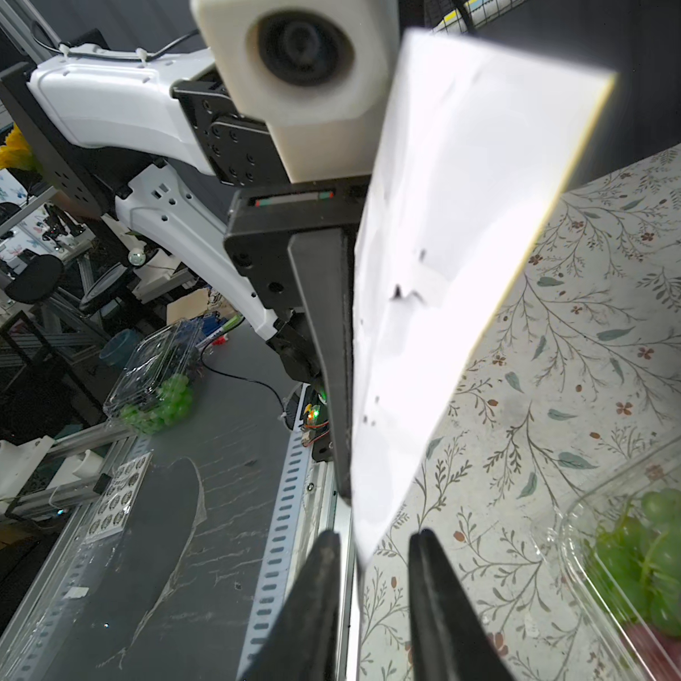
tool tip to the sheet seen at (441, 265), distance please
0.073 m

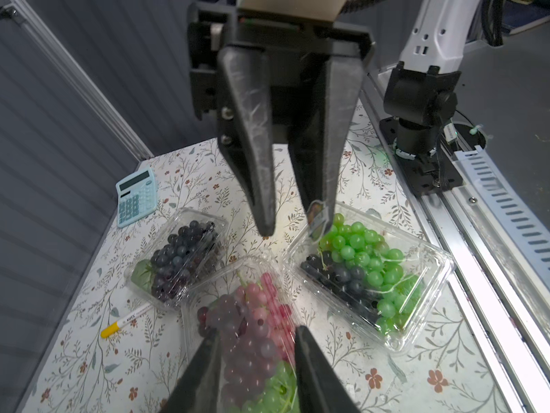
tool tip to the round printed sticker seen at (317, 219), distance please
0.056 m

